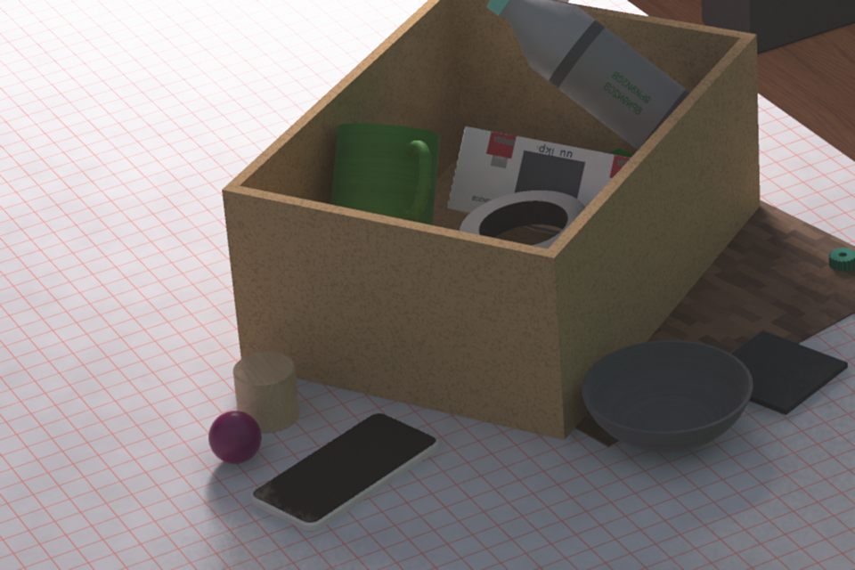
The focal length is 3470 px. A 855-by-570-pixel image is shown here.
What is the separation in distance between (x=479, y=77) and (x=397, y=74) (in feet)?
0.407

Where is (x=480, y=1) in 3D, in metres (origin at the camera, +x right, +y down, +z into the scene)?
(0.047, -0.253, 3.096)

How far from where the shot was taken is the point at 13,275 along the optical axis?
3.063m

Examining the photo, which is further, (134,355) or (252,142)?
(252,142)

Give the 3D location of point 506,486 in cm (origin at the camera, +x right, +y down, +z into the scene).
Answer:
(6.2, 15.9, 273.2)

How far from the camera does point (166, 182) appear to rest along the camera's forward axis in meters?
3.189

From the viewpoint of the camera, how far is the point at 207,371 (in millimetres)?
2906

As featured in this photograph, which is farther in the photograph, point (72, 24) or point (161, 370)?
point (72, 24)

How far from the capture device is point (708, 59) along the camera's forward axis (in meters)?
3.010

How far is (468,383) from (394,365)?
0.067 meters

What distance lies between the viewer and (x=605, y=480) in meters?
2.730

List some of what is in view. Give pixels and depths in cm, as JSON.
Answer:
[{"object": "bottle", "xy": [593, 67], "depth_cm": 293.9}, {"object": "gear", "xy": [842, 259], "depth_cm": 296.7}]

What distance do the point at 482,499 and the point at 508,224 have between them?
319mm

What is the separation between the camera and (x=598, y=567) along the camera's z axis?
8.632ft

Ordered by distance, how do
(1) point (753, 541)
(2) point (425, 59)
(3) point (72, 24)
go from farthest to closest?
(3) point (72, 24)
(2) point (425, 59)
(1) point (753, 541)

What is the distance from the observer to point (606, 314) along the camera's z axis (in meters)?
2.806

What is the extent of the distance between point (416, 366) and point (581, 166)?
0.853 feet

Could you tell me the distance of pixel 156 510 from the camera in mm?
2736
